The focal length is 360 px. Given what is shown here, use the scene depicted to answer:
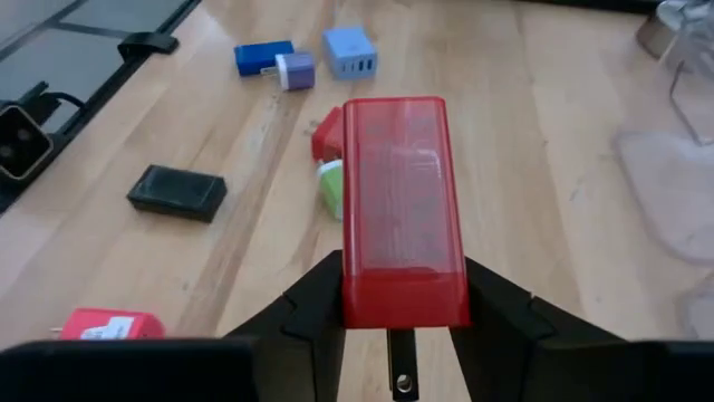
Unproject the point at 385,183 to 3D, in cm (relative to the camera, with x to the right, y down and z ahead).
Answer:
(0.6, -0.4, 8.0)

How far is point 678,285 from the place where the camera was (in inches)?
10.02

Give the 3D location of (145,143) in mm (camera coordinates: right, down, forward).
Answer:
(-187, -51, 312)

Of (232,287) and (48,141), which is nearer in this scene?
(232,287)

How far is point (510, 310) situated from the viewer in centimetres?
6.7

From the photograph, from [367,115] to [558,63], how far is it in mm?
436

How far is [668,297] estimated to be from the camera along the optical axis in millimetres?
248

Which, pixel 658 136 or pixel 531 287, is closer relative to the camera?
pixel 531 287

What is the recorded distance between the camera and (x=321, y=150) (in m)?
0.29

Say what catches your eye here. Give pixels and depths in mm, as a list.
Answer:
- red block (403, 212): 78 mm

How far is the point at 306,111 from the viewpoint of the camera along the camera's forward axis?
0.35 metres

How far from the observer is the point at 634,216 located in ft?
0.95

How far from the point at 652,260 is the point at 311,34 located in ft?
1.34

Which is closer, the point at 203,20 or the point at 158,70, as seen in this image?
the point at 158,70

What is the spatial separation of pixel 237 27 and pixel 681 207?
492 mm

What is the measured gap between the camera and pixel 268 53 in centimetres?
37.3

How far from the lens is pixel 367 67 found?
0.38m

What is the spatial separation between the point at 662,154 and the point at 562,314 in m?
0.37
